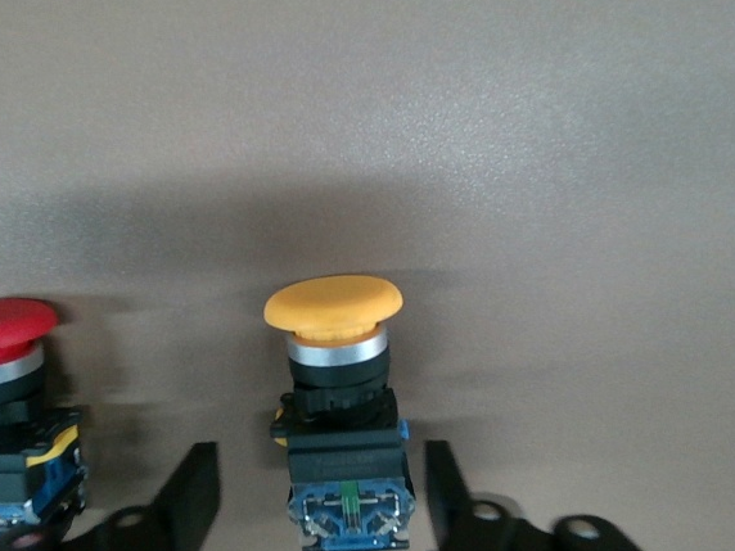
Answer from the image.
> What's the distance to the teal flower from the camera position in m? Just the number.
no teal flower visible
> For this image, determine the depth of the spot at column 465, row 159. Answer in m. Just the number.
0.154
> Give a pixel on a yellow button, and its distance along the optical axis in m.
column 336, row 406, 0.142 metres
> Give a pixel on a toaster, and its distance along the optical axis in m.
not in frame
